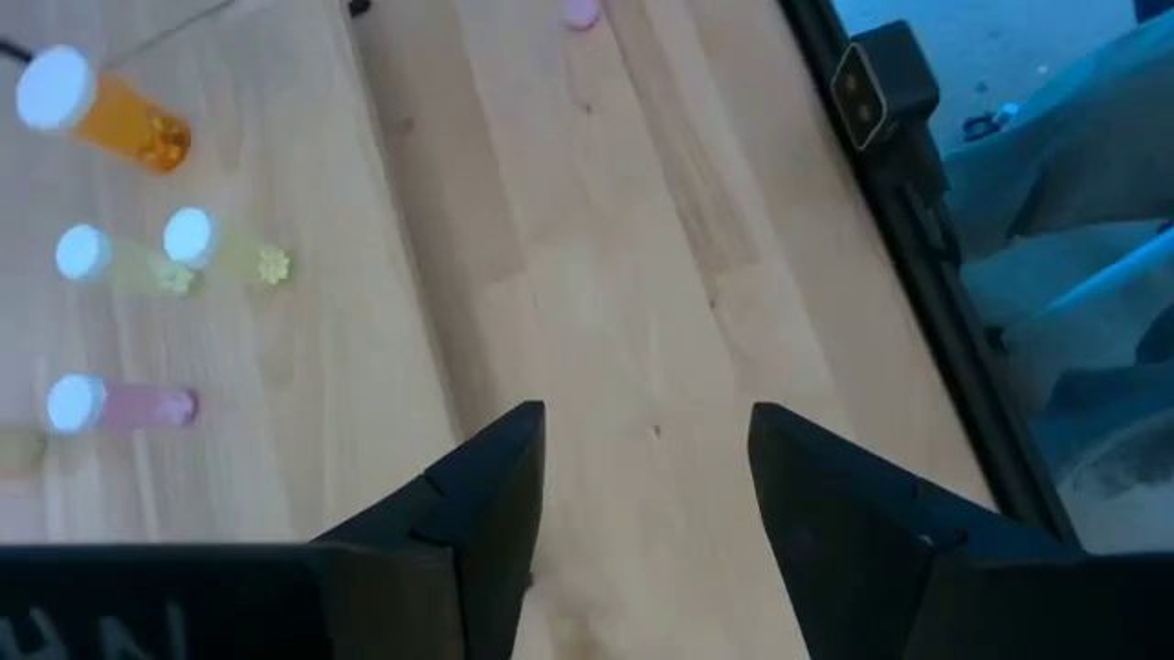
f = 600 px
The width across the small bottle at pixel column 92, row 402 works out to 2.4 cm.
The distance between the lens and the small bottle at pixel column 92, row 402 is 28.2 cm.
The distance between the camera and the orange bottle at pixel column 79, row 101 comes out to 30.9 cm.
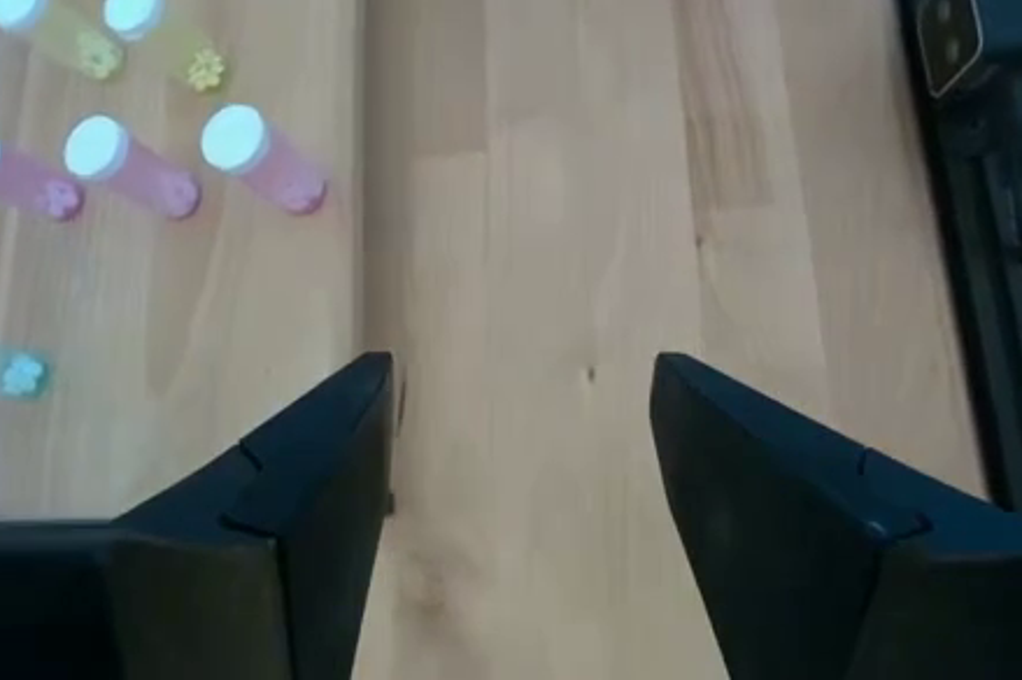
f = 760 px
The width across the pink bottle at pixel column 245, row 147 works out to 2.4 cm.
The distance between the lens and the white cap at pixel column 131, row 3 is 32.0 cm.
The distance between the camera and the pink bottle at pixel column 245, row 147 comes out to 28.5 cm.
